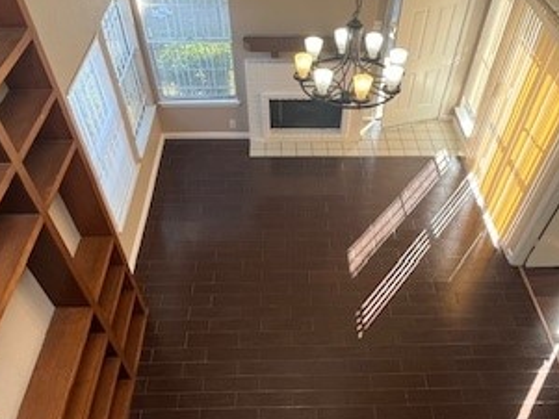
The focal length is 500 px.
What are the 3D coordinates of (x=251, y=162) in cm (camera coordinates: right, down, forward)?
(-29, -48, 556)

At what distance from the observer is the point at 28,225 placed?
7.16 ft

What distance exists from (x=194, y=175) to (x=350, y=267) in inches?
80.3

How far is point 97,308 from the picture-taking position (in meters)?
2.82

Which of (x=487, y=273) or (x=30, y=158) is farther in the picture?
(x=487, y=273)

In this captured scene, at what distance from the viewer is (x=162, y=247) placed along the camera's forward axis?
4558 mm

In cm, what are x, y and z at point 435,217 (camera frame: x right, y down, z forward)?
(156, 11, 492)

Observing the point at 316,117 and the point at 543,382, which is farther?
the point at 316,117

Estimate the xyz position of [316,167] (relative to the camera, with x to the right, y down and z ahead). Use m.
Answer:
(0.42, -0.42, 5.50)

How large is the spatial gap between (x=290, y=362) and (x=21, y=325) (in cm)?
189

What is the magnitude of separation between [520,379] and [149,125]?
14.0 ft

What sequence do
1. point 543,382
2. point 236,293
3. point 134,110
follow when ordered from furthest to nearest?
point 134,110
point 236,293
point 543,382

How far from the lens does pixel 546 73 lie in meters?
3.91

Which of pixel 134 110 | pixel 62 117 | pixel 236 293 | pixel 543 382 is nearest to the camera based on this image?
pixel 62 117

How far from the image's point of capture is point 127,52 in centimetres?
495

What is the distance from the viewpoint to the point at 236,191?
518 cm

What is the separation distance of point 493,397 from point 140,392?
8.25 ft

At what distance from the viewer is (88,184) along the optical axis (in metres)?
2.89

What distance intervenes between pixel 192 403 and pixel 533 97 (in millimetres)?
3584

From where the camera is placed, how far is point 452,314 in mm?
3973

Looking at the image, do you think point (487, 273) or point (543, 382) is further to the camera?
point (487, 273)

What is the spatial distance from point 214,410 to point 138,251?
1752 mm

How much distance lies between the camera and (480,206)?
502cm
